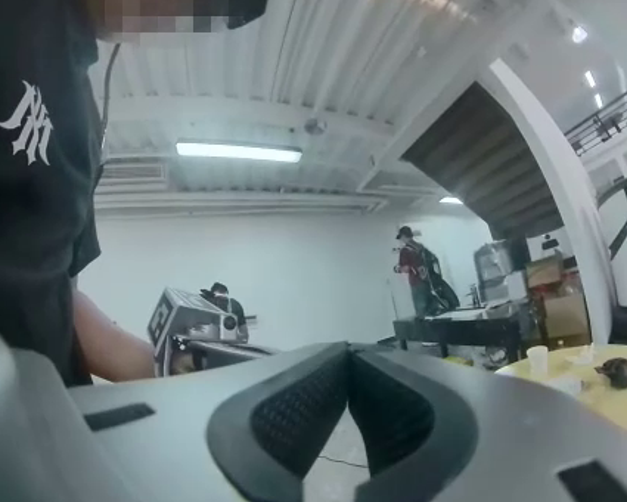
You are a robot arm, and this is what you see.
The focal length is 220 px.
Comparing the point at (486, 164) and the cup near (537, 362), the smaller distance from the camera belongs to the cup near (537, 362).
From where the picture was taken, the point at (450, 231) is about 4.25 m away.
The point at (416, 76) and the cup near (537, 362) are 2.29 m apart.
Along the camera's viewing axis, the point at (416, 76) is 1.55 m out.
